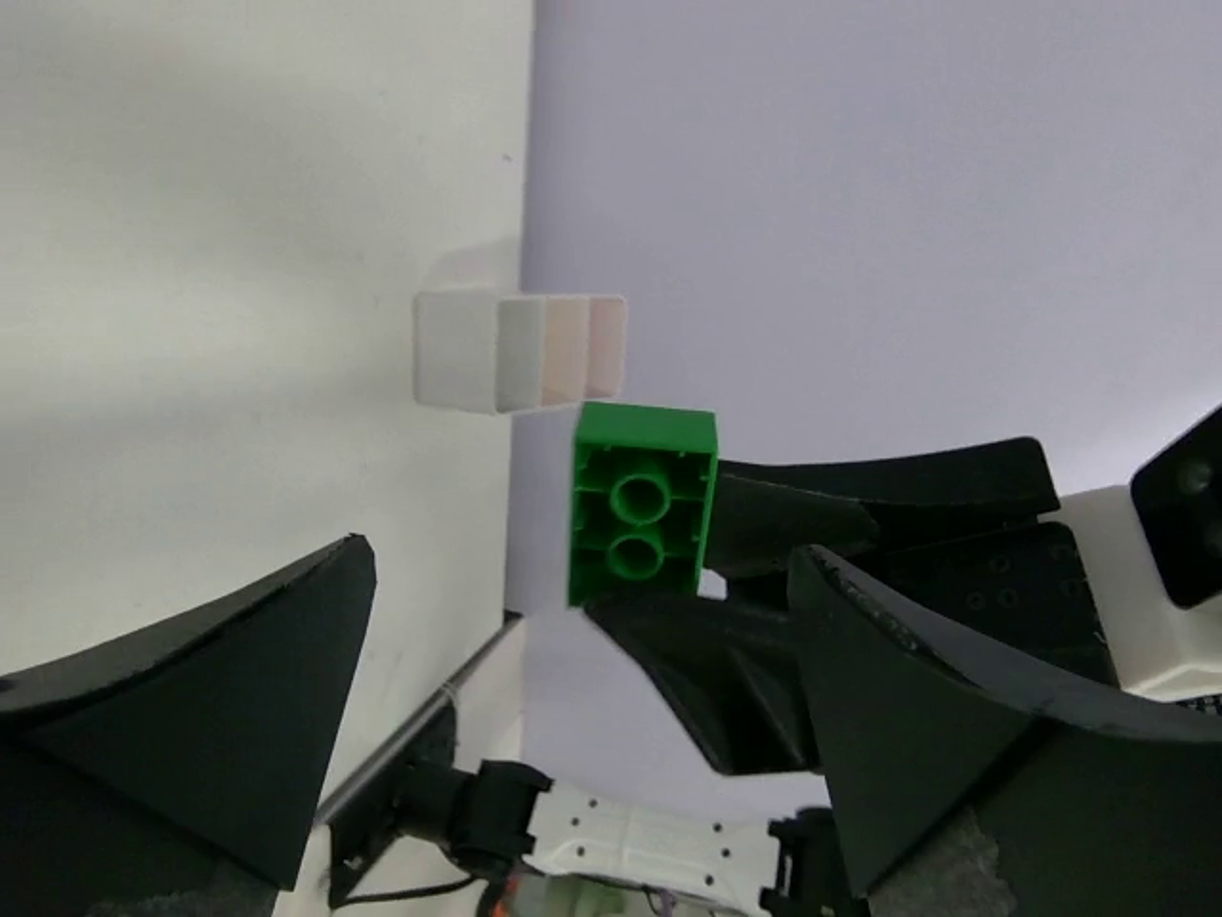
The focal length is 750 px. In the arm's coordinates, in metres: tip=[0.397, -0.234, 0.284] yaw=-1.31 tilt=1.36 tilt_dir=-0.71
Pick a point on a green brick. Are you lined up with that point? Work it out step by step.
Green brick: pixel (642, 459)
Where the gripper would land if it went straight down: left of the picture
Offset right in the picture ≈ 0.022 m
Offset up in the picture ≈ 0.014 m
Picture right, in the arm's axes = (cos(yaw), sin(yaw)) = (cos(-1.31), sin(-1.31)) = (0.258, -0.966)
Picture up, in the arm's axes = (-sin(yaw), cos(yaw)) = (0.966, 0.258)
Move = offset right × picture right + offset up × picture up = 0.022 × (0.258, -0.966) + 0.014 × (0.966, 0.258) = (0.019, -0.018) m
Goal = tip + move = (0.397, -0.234) + (0.019, -0.018) = (0.416, -0.252) m
Distance to move = √(0.019² + (-0.018)²) = 0.026 m
Lined up (within 0.02 m)? 0.026 ≥ 0.02, so no
